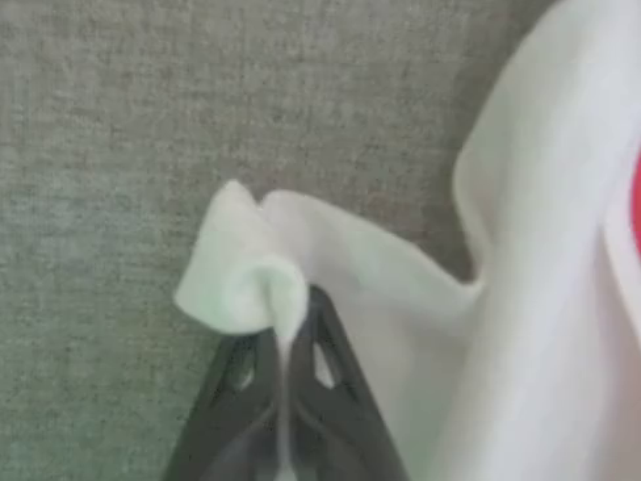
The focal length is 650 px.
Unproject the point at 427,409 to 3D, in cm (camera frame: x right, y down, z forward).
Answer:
(1.6, 2.5, 9.5)

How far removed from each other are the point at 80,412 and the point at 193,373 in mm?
18

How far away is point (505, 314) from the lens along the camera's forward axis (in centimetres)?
8.4

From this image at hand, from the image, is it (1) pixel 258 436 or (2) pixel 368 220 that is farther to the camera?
(2) pixel 368 220

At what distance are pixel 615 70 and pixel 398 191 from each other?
0.103 feet

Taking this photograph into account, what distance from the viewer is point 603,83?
0.265ft

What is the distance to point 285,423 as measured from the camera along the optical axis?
0.08 meters

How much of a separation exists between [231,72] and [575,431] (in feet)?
0.24

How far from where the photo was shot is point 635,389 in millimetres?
98

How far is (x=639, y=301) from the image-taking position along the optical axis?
95 mm

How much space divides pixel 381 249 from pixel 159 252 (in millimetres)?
32

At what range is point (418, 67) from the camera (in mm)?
94

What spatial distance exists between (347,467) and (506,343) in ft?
0.09

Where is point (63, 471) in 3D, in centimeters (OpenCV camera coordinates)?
(-4.0, 3.6, 9.5)

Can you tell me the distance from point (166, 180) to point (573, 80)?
5.4cm

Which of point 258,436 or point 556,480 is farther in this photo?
point 556,480

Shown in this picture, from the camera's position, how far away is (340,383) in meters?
0.08

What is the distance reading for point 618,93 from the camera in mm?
81

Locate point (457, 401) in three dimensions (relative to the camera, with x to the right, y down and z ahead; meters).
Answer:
(0.019, 0.022, 0.088)

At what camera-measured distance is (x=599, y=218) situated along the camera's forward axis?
87 millimetres
